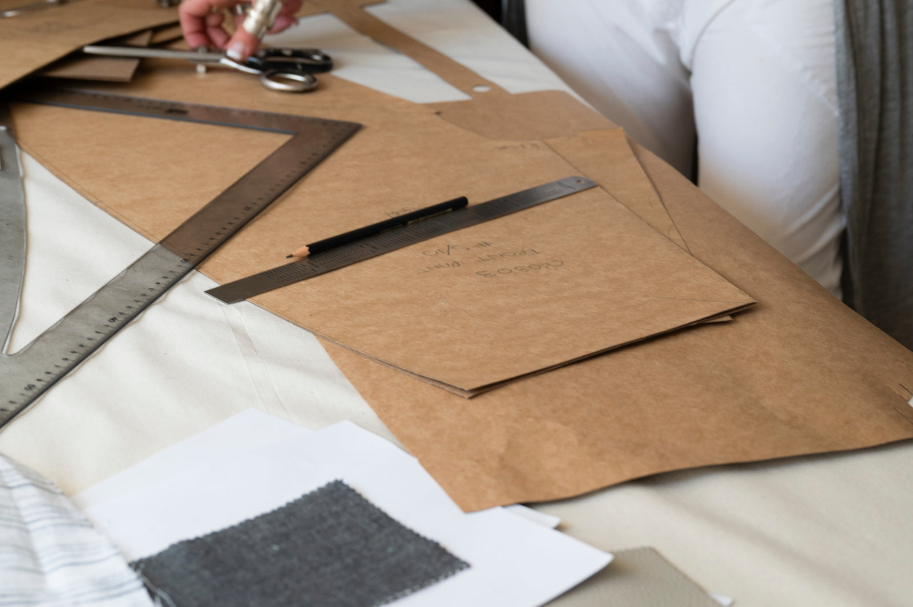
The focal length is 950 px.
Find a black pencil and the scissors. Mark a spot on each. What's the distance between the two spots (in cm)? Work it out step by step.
Black pencil: at (379, 227), depth ≈ 70.2 cm
Scissors: at (259, 63), depth ≈ 98.2 cm
Offset in the image plane ≈ 24.1 cm
Depth offset = 98.2 - 70.2 = 28.0 cm
Total distance = √(offset in the image plane² + depth offset²) = √(24.1² + 28.0²) = 36.9 cm
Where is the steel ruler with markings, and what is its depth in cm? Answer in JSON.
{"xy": [395, 240], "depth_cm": 69.8}
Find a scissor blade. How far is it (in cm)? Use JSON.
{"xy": [150, 52], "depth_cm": 97.6}
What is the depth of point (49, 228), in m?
0.696
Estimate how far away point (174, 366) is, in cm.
58.1
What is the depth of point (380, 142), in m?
0.854
